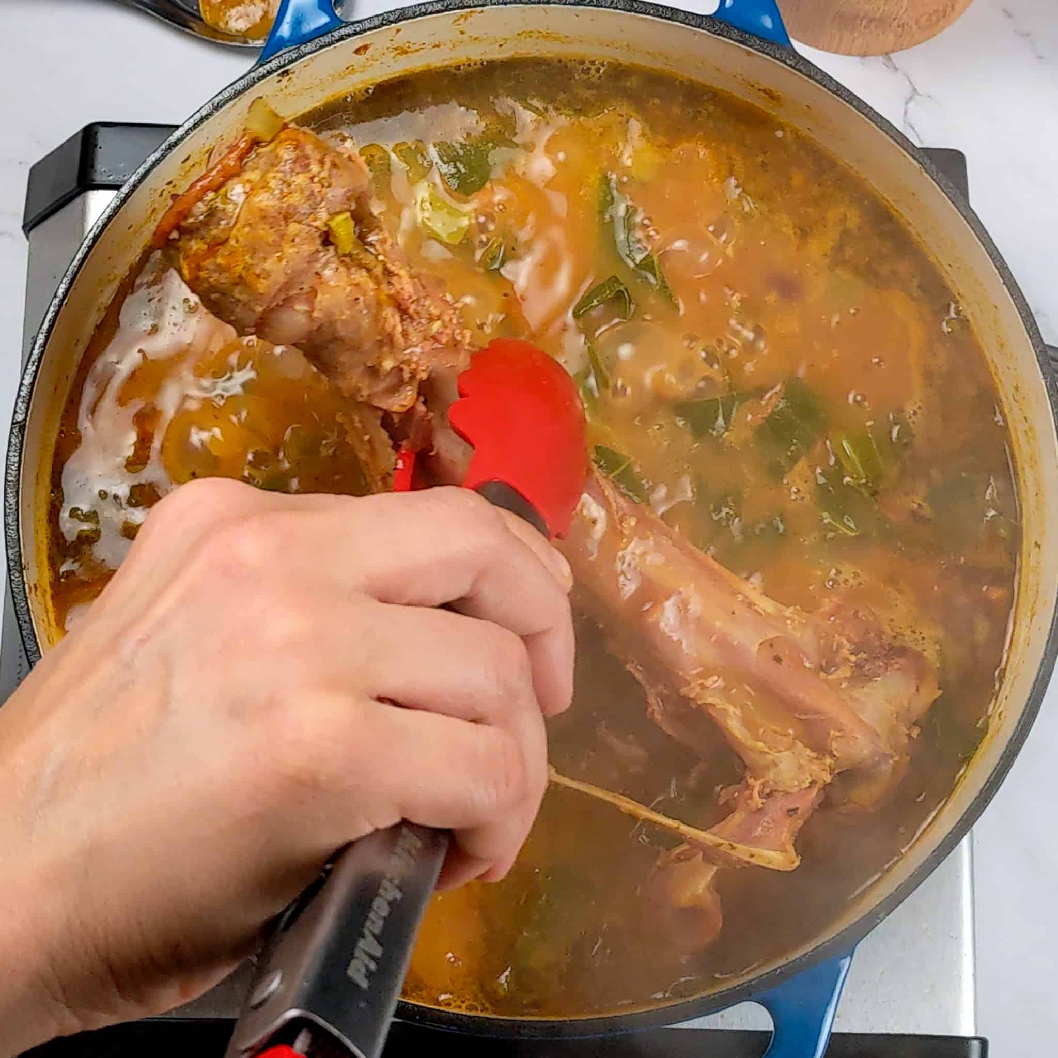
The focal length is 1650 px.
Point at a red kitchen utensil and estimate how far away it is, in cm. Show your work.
Pixel: (518, 434)
Edge pixels: (493, 343), (550, 538)
Apparent size = sqrt((550 - 493)^2 + (538 - 343)^2) = 203 px
Actual size: about 4.8 cm
Depth = focal length * actual size / apparent size = 1650 * 4.8 / 203 = 39.0 cm
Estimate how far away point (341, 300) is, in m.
0.389
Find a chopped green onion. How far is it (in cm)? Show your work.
Pixel: (791, 426)
Edge pixels: (775, 475), (805, 383)
Apparent size = sqrt((805 - 775)^2 + (475 - 383)^2) = 97 px
Actual size: about 2.6 cm
Depth = focal length * actual size / apparent size = 1650 * 2.6 / 97 = 44.2 cm
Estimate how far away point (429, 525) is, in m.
0.316
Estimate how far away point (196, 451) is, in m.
0.426
